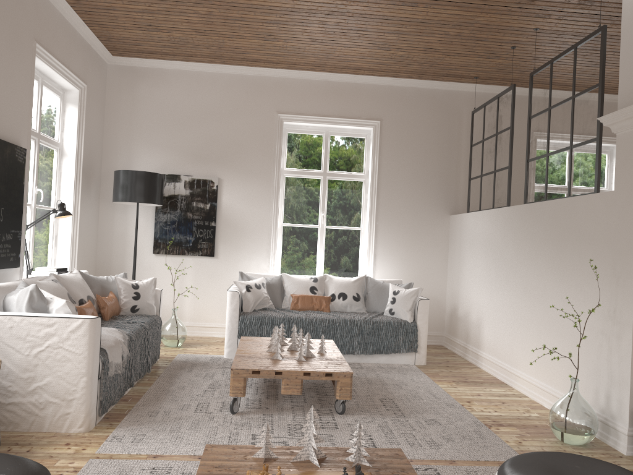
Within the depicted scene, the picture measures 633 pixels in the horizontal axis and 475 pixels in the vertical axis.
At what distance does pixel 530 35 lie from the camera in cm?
496

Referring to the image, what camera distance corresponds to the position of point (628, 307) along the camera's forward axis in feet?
10.5

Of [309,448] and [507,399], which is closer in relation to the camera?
[309,448]

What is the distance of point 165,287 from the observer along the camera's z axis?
6.21m

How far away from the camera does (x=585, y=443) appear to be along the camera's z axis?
3206mm

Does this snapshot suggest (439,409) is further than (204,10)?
No

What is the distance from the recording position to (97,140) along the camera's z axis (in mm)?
5971

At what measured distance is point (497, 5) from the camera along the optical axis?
4.38m

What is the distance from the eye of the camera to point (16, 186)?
4076mm

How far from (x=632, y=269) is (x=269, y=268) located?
12.9 ft

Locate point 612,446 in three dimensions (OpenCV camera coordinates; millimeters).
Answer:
(1745, 1232, 3228)

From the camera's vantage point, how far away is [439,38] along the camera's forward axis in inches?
202

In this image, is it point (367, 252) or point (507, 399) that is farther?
point (367, 252)

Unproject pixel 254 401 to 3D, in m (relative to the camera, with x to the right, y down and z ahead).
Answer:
(-0.42, 1.13, 3.78)

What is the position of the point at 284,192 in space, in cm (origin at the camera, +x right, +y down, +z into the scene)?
(-39, -53, 652)

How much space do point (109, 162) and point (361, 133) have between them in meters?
2.93

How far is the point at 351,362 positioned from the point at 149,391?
2008mm

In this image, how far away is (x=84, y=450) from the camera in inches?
110

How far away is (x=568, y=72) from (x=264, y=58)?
311cm

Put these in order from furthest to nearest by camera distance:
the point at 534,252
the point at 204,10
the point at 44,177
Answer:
the point at 44,177 → the point at 204,10 → the point at 534,252

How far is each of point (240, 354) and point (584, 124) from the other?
2.97 metres

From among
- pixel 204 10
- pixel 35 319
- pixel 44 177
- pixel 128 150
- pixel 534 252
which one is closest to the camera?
pixel 35 319

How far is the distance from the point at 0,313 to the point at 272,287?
114 inches
